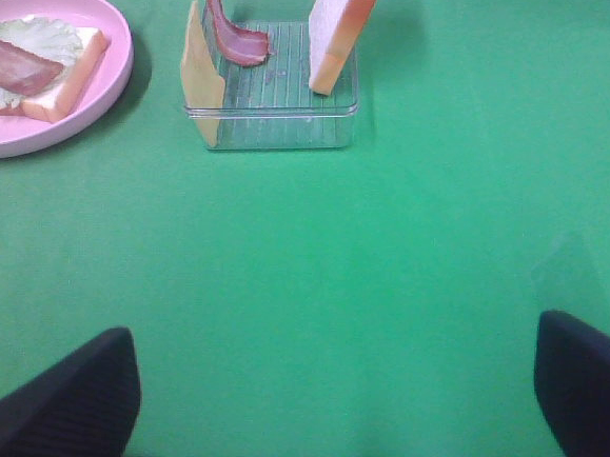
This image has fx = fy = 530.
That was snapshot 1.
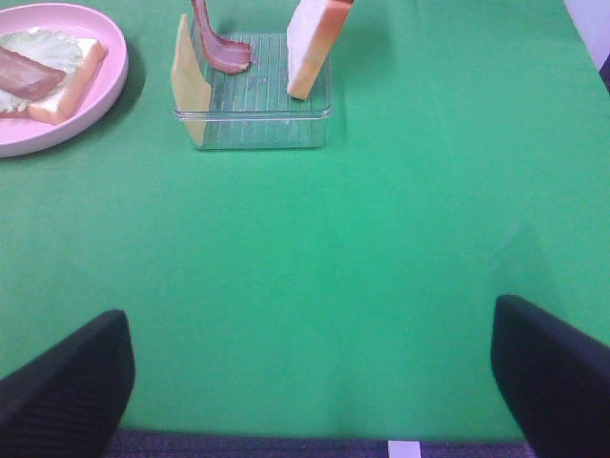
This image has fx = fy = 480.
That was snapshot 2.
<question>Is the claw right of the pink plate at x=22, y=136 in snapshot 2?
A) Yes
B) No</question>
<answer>A</answer>
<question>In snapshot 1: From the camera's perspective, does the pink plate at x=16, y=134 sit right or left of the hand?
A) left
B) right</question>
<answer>A</answer>
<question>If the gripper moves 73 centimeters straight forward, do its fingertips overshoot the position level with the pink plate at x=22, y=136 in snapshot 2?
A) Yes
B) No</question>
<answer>A</answer>
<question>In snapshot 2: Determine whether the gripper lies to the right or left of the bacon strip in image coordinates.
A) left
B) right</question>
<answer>B</answer>
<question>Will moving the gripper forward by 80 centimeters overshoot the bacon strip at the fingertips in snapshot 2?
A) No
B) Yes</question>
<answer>B</answer>
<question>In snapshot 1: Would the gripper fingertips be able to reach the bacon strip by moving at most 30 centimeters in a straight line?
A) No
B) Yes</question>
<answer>A</answer>
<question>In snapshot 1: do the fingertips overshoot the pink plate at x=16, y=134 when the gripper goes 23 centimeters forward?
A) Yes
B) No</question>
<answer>B</answer>
